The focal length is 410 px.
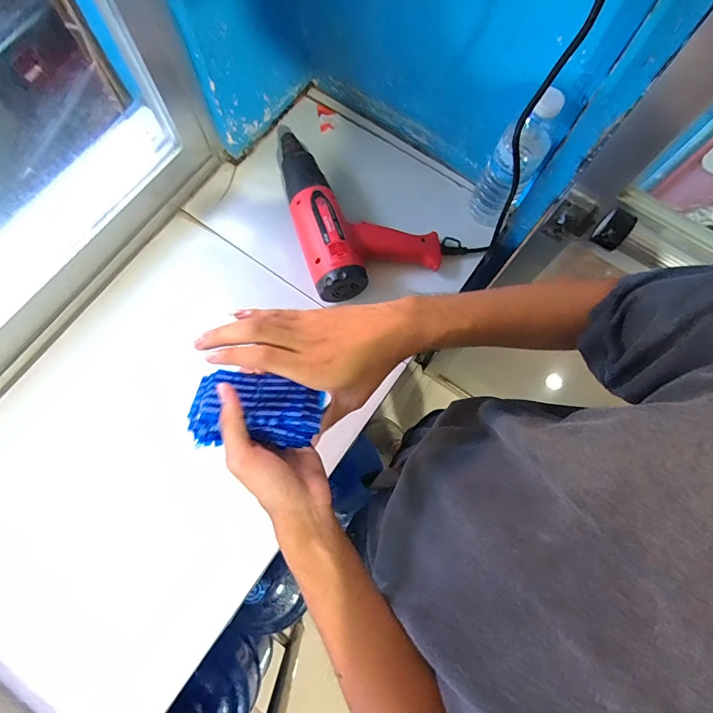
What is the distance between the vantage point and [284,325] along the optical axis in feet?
1.102

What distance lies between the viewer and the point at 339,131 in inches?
26.15

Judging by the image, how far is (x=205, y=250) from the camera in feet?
1.988

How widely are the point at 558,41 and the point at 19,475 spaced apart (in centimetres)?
80.7

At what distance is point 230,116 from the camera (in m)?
0.579

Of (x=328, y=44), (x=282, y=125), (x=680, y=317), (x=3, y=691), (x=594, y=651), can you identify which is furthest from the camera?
(x=282, y=125)

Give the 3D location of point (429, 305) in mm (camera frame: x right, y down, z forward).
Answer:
(63, -45, 357)

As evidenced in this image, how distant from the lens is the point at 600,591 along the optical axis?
0.190 m

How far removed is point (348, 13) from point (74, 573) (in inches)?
31.57

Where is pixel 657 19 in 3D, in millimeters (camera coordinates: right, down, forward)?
(252, -282, 343)

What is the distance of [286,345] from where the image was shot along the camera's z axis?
1.063ft

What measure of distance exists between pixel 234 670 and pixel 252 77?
112.6 centimetres

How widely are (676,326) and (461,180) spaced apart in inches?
17.73

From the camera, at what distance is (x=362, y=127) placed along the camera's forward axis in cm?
66.6

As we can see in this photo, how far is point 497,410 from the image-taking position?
0.409 metres

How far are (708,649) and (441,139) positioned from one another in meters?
0.645

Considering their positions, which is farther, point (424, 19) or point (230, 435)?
point (424, 19)

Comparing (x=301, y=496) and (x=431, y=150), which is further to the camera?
(x=431, y=150)

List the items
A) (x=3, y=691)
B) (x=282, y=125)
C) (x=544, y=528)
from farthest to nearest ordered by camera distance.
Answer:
(x=282, y=125)
(x=3, y=691)
(x=544, y=528)

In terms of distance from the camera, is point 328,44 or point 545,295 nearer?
point 545,295

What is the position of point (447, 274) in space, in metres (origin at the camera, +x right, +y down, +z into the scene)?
(0.136, -0.123, 0.610)

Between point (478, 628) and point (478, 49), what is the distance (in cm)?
58.5

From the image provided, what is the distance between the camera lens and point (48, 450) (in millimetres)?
549
